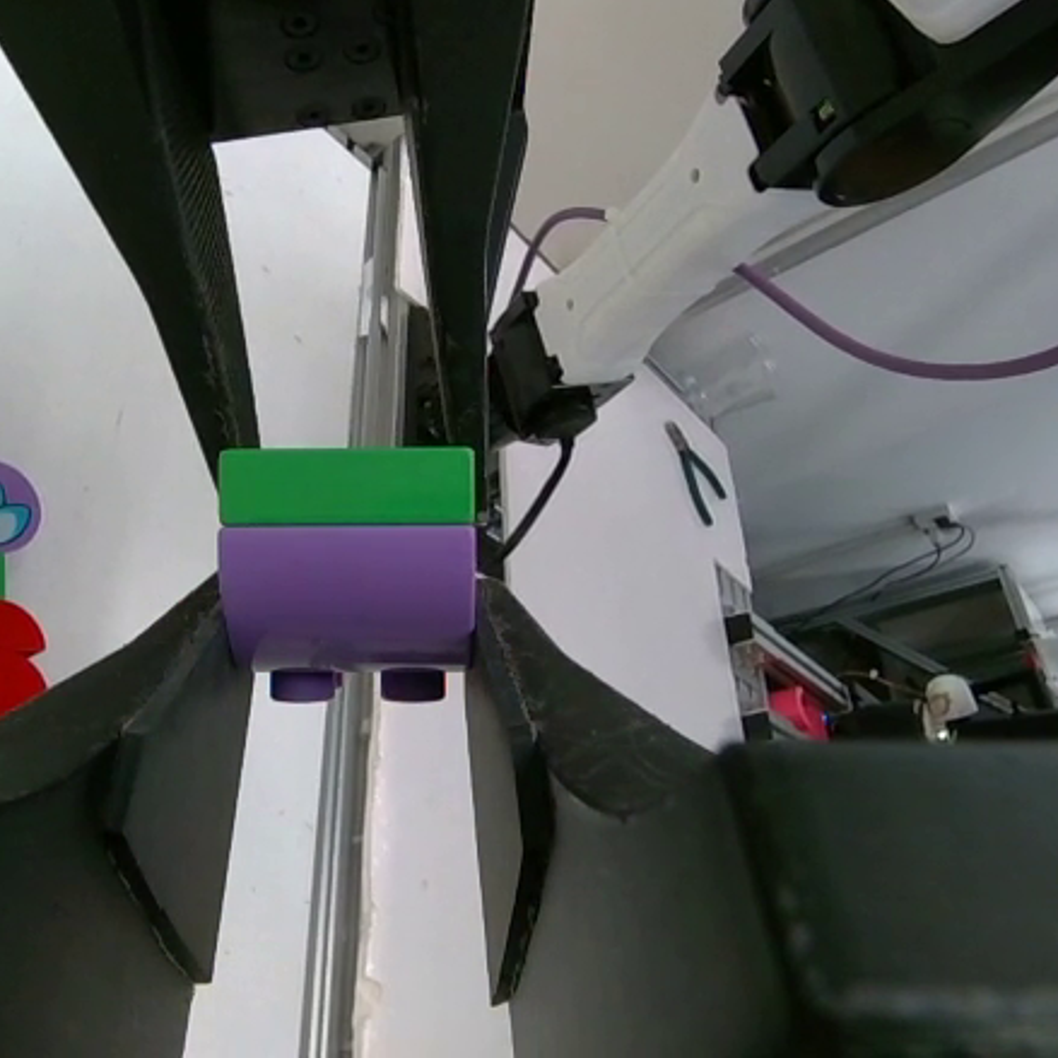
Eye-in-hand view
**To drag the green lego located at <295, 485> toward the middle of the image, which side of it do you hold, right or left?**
right

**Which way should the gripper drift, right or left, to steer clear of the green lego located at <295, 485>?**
right

